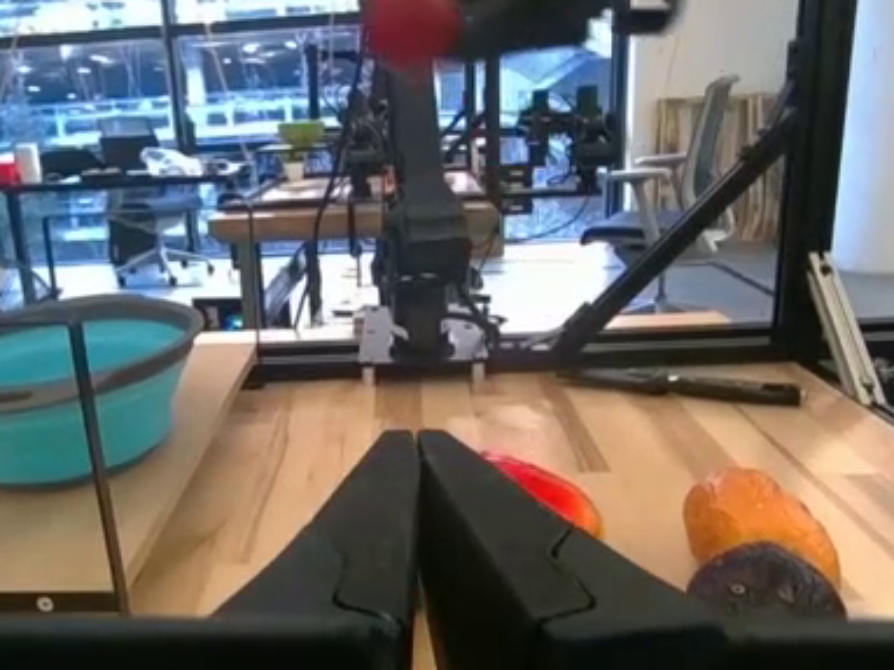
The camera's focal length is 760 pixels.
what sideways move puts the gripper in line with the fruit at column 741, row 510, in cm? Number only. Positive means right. 18.9
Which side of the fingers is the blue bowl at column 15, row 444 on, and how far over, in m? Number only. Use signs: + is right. -0.202
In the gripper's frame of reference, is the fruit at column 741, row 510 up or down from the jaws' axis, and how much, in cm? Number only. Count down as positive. 16.5
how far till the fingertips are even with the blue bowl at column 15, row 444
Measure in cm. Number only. 27.9
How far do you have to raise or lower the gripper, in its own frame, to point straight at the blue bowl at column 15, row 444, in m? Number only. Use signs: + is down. 0.149
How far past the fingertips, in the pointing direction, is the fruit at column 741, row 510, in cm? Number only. 23.9
